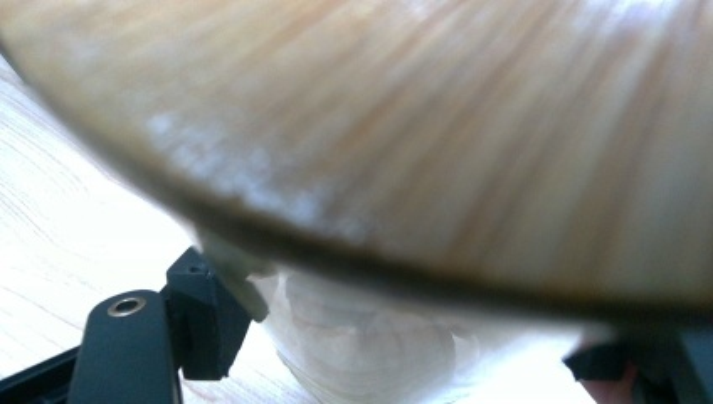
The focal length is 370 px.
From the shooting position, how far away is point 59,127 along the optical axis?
0.850ft

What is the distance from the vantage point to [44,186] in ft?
0.757

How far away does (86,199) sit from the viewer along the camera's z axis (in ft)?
0.745

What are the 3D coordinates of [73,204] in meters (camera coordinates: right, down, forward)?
(-0.175, 0.002, 0.224)

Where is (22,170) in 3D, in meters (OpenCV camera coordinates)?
(-0.217, -0.020, 0.236)

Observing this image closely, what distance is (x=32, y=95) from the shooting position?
0.275m

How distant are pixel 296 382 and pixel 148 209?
0.139 meters

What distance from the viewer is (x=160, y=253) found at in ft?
0.689

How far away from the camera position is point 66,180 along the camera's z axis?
0.768 feet

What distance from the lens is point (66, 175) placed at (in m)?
0.236

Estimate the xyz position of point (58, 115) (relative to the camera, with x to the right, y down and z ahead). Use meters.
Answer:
(-0.213, -0.062, 0.259)

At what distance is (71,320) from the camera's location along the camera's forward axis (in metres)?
0.186

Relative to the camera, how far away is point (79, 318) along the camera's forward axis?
18.7 cm

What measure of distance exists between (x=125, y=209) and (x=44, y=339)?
78mm
